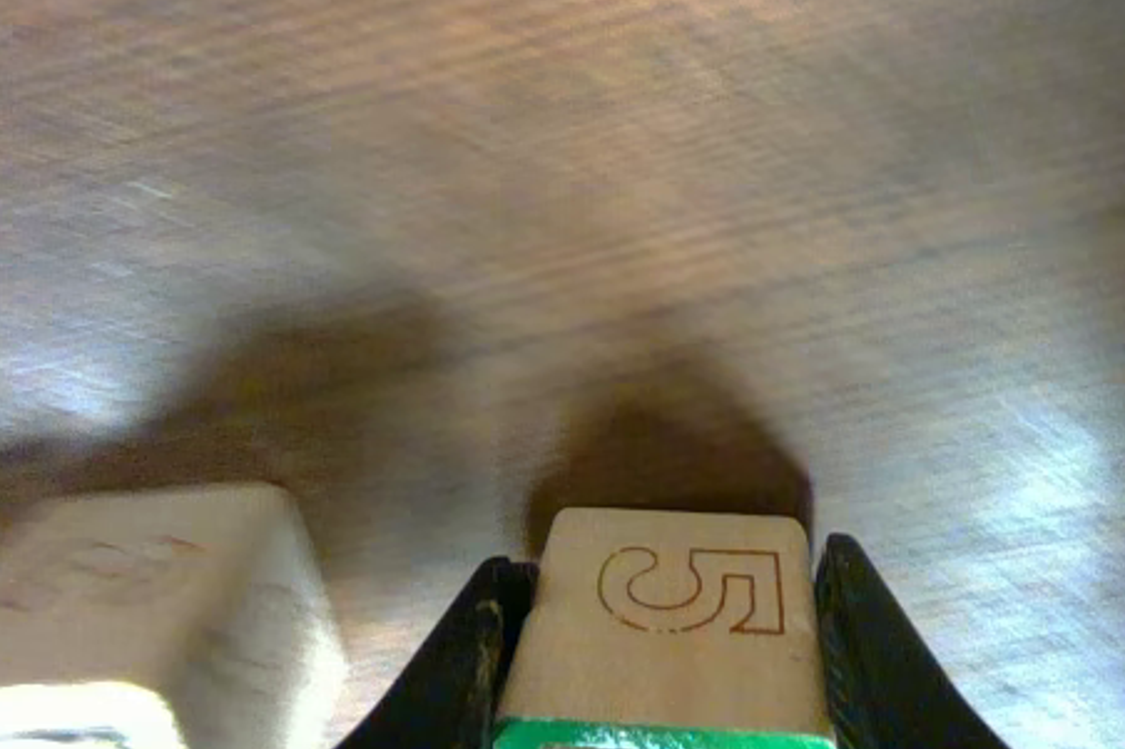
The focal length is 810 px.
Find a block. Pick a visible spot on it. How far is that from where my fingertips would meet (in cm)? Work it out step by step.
Where the fingertips would meet: at (642, 600), depth ≈ 9.5 cm
Block: at (668, 650), depth ≈ 7.6 cm
Ahead = object depth − fingertip depth = 7.6 − 9.5 = -1.9 cm
Right of the fingertips ≈ 0.3 cm
Down from the fingertips ≈ -0.2 cm
Distance = √(ahead² + right² + down²) = √((-1.9)² + 0.3² + (-0.2)²) = 1.9 cm
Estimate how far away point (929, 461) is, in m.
0.10
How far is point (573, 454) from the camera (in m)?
0.10
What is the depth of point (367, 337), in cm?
8.9
